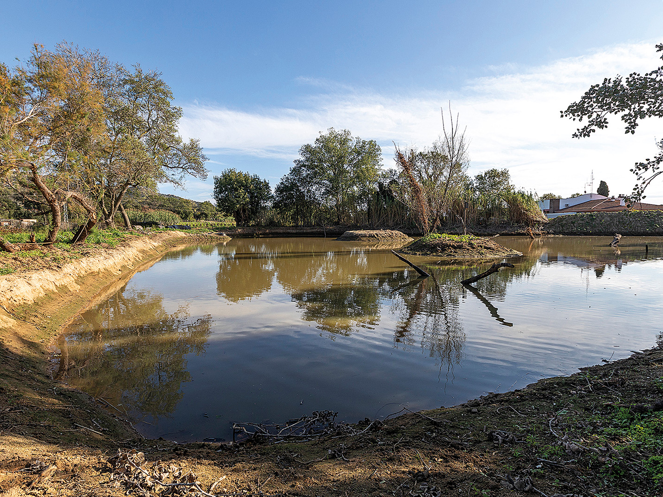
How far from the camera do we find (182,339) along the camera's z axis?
648 centimetres

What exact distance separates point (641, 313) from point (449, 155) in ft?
56.7

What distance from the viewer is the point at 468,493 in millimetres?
2226

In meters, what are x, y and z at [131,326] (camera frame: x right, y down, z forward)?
(-4.21, 1.64, 7.33)

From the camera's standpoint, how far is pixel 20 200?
22.0 metres

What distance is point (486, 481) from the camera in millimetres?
2334

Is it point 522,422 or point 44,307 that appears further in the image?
point 44,307

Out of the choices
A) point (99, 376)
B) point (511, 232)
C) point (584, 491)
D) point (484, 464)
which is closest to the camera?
point (584, 491)

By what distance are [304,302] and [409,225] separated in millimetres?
32987

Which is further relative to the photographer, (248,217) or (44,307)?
(248,217)

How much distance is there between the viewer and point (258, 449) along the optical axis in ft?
10.5

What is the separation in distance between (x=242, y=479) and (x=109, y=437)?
171 cm

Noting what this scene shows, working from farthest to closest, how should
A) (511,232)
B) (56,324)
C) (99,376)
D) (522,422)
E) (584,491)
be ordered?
1. (511,232)
2. (56,324)
3. (99,376)
4. (522,422)
5. (584,491)

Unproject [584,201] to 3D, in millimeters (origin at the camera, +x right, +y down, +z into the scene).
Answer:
(39327, -7245, 53459)

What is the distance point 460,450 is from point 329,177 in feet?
144

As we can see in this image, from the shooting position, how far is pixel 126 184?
72.5ft

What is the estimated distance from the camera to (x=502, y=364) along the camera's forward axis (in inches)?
206

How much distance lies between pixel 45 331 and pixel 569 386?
27.7ft

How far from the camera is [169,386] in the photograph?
15.3 feet

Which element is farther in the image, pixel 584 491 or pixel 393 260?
pixel 393 260

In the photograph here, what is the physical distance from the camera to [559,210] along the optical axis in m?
52.2

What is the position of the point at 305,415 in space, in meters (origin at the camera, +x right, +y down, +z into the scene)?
(-0.29, 1.89, 3.94)

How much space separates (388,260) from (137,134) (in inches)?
799
